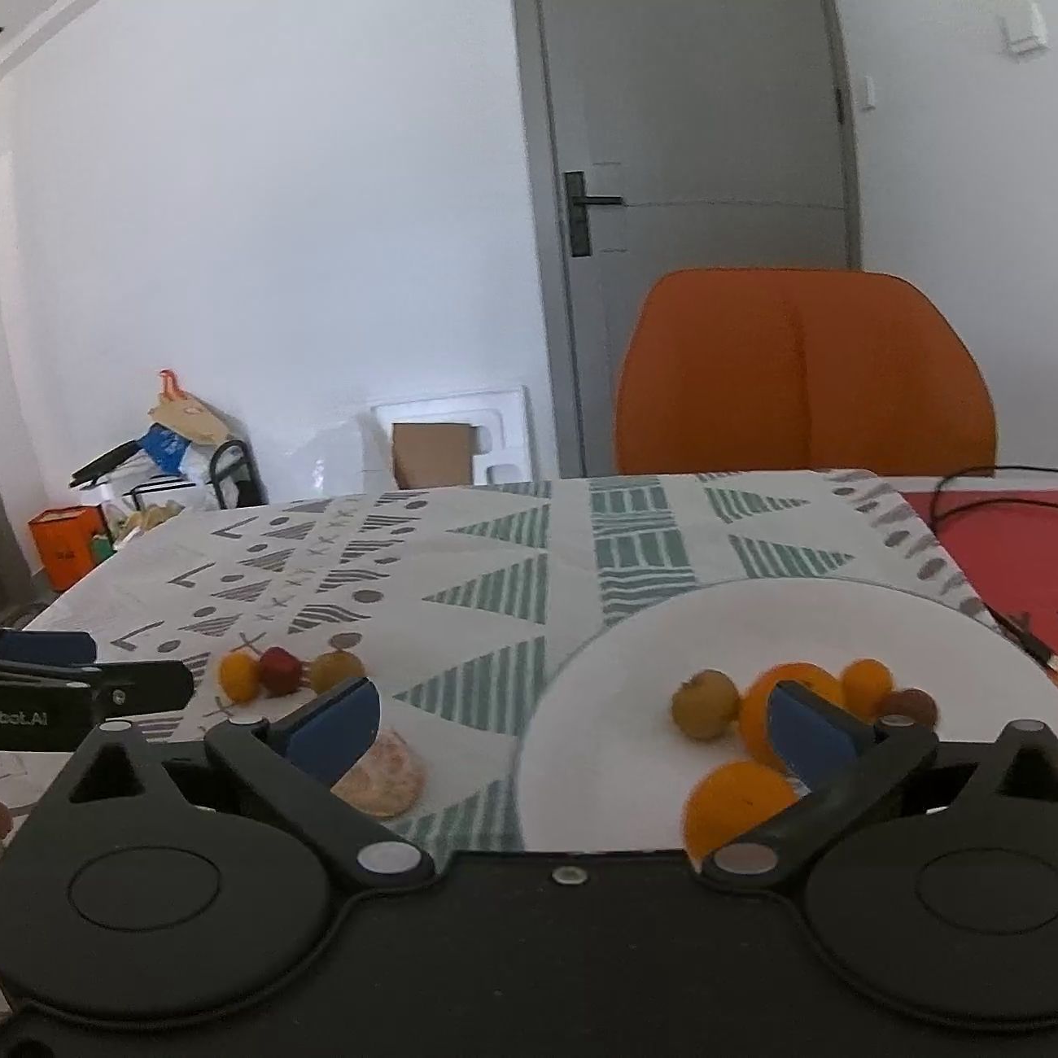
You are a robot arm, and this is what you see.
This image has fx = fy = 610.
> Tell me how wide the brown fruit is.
around 28 millimetres
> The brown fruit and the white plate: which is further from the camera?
the white plate
